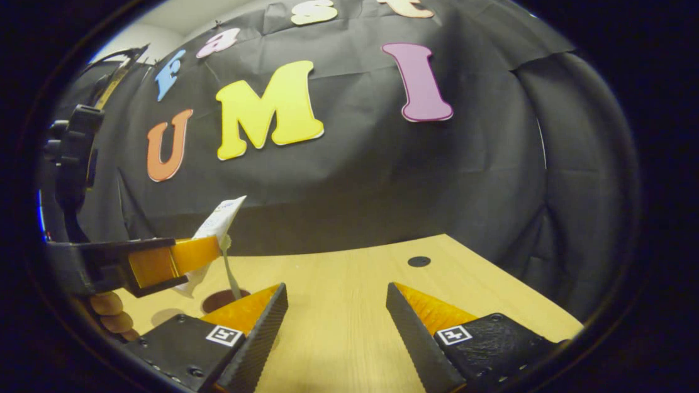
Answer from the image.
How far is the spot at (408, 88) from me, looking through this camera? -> Around 43.9 cm
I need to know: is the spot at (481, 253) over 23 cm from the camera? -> Yes
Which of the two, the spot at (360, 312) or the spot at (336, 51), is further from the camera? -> The spot at (336, 51)
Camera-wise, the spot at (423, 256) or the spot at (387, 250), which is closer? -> The spot at (423, 256)
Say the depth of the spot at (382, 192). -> Around 51.2 cm
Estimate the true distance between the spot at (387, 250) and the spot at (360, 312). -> Around 24.6 cm
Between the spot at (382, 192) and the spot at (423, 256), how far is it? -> Around 20.8 cm
